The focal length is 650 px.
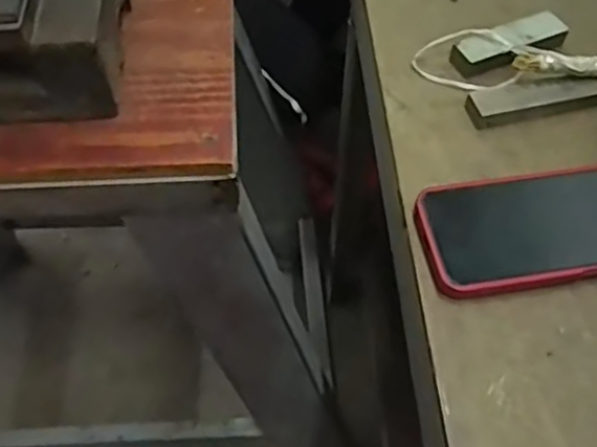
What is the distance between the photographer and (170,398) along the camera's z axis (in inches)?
43.57

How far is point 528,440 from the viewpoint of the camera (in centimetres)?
35.5

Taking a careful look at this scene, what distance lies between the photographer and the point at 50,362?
1.076m

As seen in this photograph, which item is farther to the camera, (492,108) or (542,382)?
(492,108)

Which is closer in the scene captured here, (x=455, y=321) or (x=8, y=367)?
(x=455, y=321)

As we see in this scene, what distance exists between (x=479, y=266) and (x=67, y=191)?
1.073 ft

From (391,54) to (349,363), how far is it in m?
0.695

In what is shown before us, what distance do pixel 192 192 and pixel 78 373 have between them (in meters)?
0.654

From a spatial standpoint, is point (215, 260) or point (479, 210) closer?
point (479, 210)

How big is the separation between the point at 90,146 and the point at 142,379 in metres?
0.666

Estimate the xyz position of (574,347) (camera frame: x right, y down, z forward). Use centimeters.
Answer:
(16.2, 7.2, 38.3)

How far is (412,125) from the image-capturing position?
487mm

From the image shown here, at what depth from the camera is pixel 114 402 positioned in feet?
3.558

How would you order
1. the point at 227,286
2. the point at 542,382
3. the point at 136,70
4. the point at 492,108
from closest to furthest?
the point at 542,382 < the point at 492,108 < the point at 136,70 < the point at 227,286

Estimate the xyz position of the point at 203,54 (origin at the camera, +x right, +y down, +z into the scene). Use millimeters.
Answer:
(-83, -149, 575)

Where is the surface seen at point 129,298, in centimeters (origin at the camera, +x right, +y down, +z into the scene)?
(-29.8, 13.3, 116.4)

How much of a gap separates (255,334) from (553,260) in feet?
1.246

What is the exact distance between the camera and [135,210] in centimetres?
56.4

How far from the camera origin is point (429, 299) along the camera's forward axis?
40.3 centimetres

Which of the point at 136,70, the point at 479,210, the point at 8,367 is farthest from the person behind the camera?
the point at 8,367

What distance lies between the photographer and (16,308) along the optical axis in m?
1.163

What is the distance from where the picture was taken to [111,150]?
1.683 ft

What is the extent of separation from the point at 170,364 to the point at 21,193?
0.638 meters
